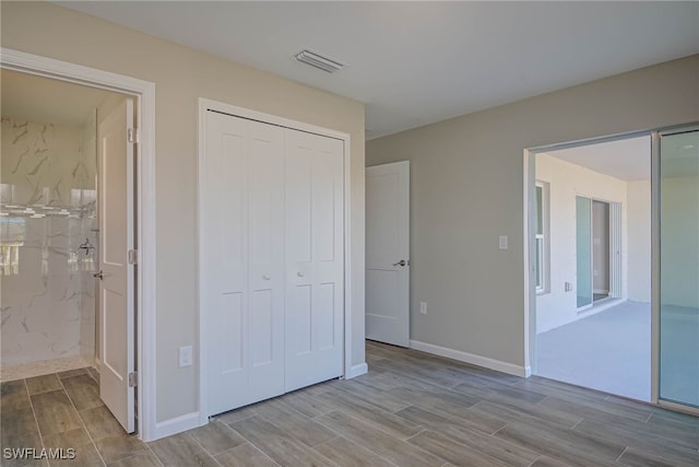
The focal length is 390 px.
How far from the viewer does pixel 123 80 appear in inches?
88.4

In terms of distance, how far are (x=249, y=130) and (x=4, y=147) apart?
2654 mm

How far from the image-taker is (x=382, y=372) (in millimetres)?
3539

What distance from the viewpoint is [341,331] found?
3383mm

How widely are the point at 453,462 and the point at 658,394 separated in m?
1.84

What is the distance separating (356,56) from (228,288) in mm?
1799

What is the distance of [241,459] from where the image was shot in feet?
7.00

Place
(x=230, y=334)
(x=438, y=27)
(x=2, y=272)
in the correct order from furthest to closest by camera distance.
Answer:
(x=2, y=272), (x=230, y=334), (x=438, y=27)

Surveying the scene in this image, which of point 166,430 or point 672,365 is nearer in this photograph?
point 166,430

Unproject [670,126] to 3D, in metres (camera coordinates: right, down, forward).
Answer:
(2.25, -0.75, 2.74)

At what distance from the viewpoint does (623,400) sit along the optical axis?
9.62 ft

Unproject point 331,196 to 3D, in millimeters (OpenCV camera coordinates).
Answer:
(-153, -315, 3311)

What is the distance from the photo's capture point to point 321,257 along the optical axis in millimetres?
3242

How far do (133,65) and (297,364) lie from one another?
7.66 ft

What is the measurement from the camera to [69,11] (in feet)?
6.79

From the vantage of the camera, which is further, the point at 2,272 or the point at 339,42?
the point at 2,272

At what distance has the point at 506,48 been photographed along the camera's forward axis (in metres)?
2.51

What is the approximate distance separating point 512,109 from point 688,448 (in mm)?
2730

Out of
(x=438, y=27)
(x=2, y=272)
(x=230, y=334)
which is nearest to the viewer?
(x=438, y=27)

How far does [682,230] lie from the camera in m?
2.82

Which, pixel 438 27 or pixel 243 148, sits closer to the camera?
pixel 438 27

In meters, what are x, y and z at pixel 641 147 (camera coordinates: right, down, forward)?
(3.61, -1.07, 4.82)

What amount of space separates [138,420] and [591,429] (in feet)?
9.32
